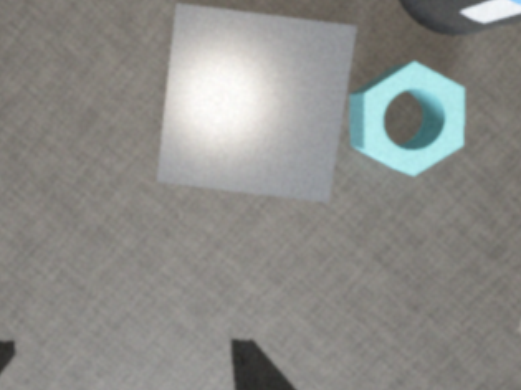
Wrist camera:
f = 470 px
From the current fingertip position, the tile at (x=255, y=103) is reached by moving 44 mm to the right, 69 mm up and 72 mm forward.
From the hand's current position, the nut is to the right.
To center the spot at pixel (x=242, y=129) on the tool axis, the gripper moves 39 mm to the right and 58 mm up.
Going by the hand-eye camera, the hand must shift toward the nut up.
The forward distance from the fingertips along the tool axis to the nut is 67 mm.
